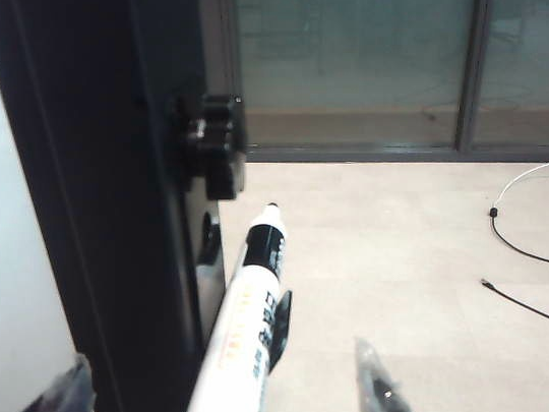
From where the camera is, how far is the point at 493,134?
2129 mm

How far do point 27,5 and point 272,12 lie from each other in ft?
6.532

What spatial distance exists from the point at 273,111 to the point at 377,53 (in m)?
0.514

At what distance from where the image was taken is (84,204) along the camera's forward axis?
0.292ft

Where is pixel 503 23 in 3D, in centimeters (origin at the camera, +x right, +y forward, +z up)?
(93.9, 189.4, 74.6)

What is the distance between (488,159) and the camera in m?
2.159

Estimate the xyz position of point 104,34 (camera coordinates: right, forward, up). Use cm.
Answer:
(-2.7, 7.3, 2.7)

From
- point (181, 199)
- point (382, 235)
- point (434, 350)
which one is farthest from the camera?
point (382, 235)

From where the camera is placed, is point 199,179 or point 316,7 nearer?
point 199,179

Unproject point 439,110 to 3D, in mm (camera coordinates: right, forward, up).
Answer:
(740, 2076, 429)

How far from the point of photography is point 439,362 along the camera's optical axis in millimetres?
1157

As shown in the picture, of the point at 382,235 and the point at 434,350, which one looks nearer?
the point at 434,350

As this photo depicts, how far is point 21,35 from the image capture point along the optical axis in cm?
7.5

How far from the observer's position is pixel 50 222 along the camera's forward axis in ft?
0.334

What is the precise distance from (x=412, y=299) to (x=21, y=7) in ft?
4.588

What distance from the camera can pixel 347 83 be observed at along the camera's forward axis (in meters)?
2.033

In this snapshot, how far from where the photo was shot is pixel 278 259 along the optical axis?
14.8 cm

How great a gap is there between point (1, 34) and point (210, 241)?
0.201 feet

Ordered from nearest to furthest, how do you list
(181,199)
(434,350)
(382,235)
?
1. (181,199)
2. (434,350)
3. (382,235)

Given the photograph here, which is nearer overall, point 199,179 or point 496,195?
point 199,179

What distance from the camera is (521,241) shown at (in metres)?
1.619

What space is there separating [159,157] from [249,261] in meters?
0.062

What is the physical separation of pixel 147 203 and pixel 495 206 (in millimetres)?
1967
